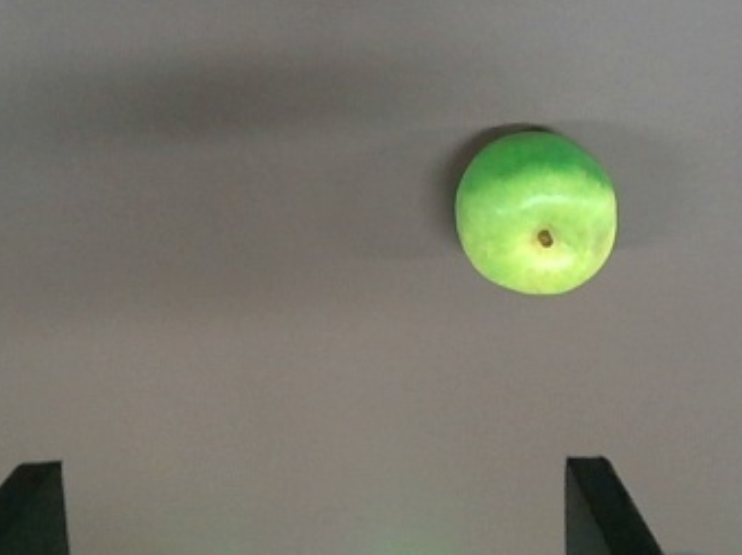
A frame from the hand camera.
What lateral correction lines the TCP up with the apple at (536, 211)? -> Around 9.3 cm to the right.
How far do you have to raise or lower the gripper, in its own frame, to point straight at the apple at (536, 211)? -> I'd say 0.9 cm up.
Along the direction of approach, how far does the apple at (536, 211) lie ahead of the tips? -> Something like 25.0 cm.
